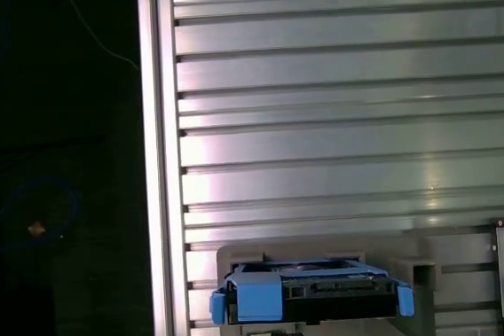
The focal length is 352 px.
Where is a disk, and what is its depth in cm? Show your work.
Location: (312, 295)
Endpoints: (210, 295), (412, 288)
Size in the image = √((412 - 210)² + (295 - 288)²) = 202 px
Actual size ≈ 11.4 cm
Depth = focal length · actual size / size in the image = 352 · 11.4 / 202 = 19.9 cm
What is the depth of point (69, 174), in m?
1.17
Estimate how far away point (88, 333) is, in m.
1.15
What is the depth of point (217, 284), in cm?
36.0
